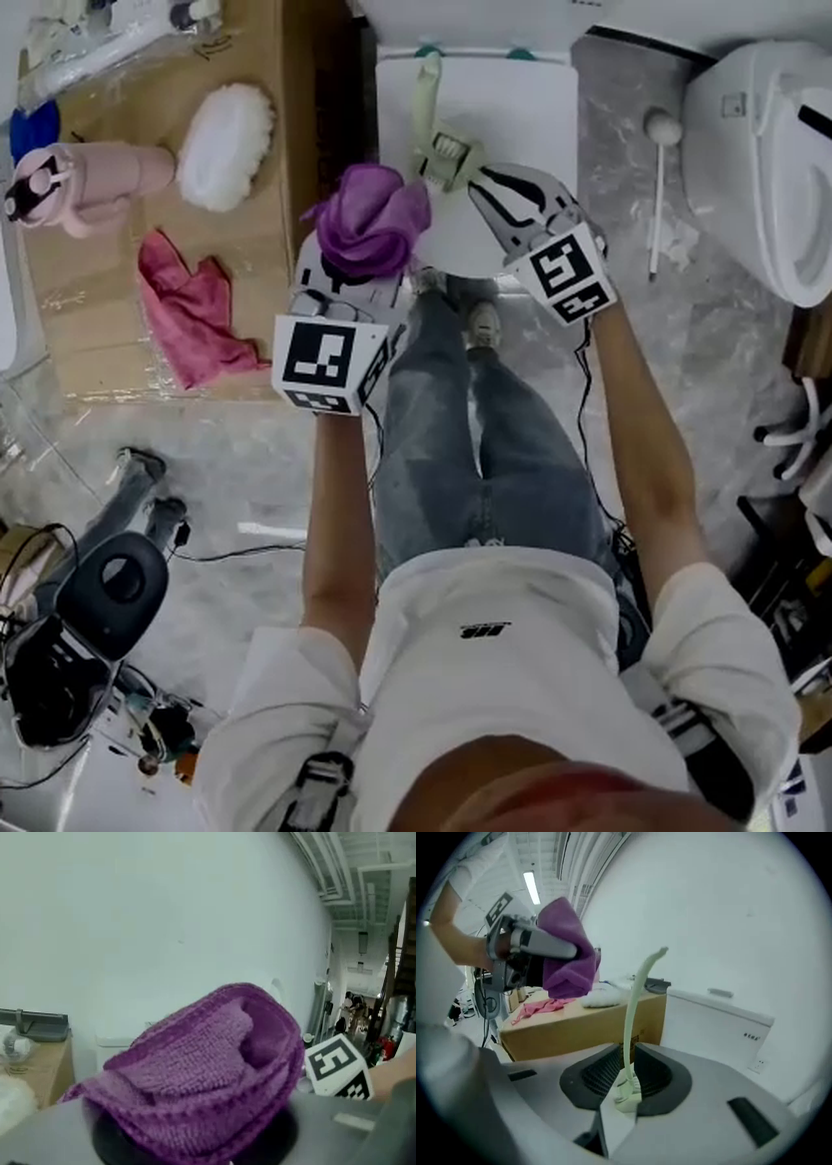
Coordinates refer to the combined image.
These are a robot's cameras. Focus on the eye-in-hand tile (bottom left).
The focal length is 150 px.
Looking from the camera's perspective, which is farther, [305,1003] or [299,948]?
[305,1003]

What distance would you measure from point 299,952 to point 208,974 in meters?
1.268

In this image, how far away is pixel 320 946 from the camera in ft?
6.692

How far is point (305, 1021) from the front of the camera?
6.514 ft

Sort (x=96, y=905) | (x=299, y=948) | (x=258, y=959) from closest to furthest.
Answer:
(x=96, y=905) → (x=258, y=959) → (x=299, y=948)

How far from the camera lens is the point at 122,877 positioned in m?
0.441

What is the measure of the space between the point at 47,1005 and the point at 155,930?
1.698 ft

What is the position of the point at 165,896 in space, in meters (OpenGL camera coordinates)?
(-0.176, 0.453, -0.569)

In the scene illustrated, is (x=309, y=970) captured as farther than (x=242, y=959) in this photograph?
Yes

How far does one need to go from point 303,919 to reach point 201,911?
145.7 centimetres

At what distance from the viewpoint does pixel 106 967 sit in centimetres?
48.2

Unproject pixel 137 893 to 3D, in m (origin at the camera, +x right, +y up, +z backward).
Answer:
(-0.274, 0.433, -0.494)

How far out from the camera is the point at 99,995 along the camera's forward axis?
480 millimetres

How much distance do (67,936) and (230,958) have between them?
0.792m

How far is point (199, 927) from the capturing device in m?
0.703

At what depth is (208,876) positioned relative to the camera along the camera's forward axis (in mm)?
680

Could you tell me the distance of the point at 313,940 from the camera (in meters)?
1.786
